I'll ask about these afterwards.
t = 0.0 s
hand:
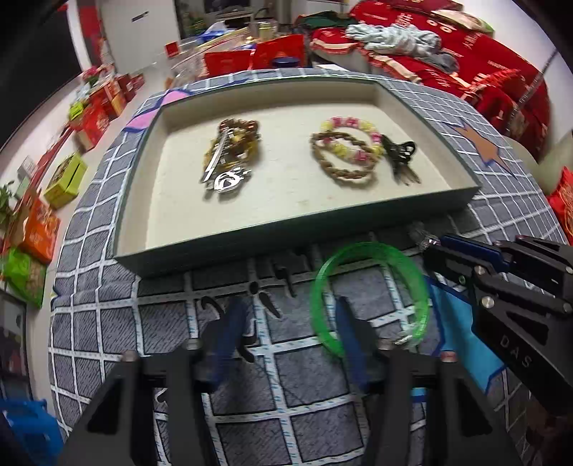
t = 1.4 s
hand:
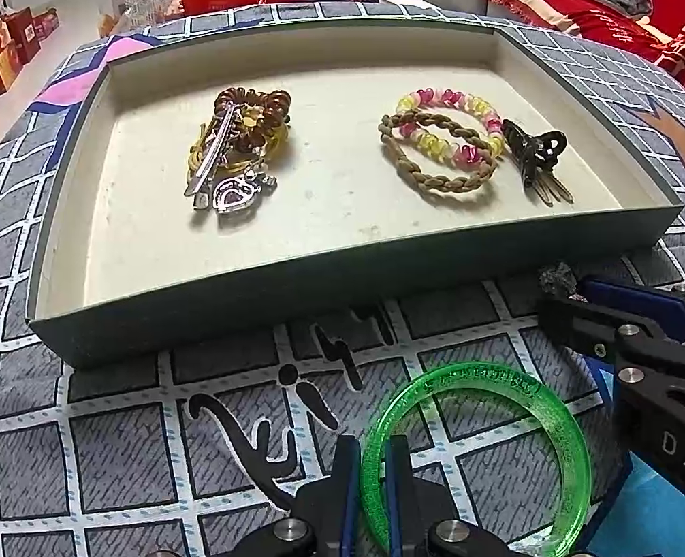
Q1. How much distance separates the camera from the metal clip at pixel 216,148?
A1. 0.19 m

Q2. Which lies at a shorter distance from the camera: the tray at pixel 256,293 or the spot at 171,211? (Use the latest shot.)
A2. the tray at pixel 256,293

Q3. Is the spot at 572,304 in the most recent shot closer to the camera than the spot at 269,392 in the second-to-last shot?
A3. no

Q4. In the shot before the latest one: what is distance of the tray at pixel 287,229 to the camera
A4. 0.12 m

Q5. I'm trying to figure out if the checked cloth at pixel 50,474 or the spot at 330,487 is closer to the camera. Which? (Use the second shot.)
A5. the spot at 330,487

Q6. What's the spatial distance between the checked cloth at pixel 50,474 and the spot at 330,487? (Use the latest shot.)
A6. 0.11 m

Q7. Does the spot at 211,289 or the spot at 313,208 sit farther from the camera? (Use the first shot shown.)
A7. the spot at 313,208

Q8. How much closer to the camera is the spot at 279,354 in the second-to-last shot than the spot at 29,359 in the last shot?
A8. 0.02 m

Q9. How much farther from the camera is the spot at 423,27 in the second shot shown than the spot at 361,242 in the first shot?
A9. 0.12 m

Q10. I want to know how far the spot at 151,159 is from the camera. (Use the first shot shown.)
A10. 0.17 m

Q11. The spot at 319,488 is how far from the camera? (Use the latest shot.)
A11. 0.09 m

